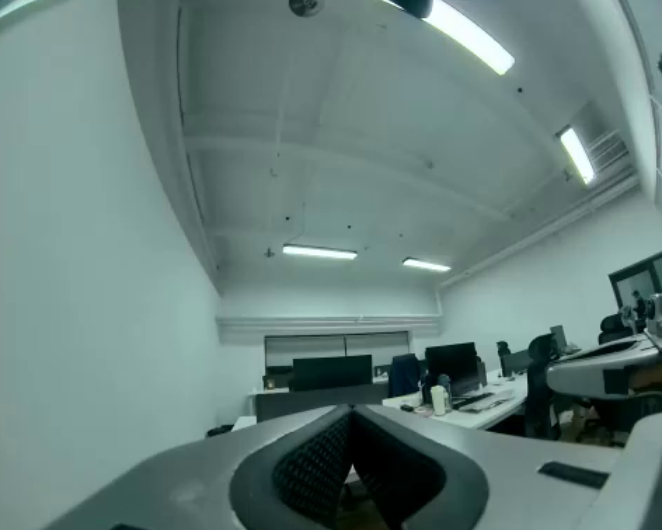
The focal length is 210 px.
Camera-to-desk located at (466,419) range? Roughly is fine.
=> Roughly 0.8 meters.
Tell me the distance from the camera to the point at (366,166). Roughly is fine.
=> Roughly 2.5 meters.
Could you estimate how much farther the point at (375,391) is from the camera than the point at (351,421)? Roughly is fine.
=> Roughly 1.2 meters.
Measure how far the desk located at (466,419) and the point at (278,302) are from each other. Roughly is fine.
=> Roughly 3.8 meters.
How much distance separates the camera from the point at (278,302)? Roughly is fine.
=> Roughly 4.2 meters.
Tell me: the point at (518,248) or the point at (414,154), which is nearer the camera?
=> The point at (414,154).
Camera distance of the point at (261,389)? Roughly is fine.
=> Roughly 3.4 meters.
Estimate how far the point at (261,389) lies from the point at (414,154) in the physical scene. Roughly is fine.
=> Roughly 4.5 meters.
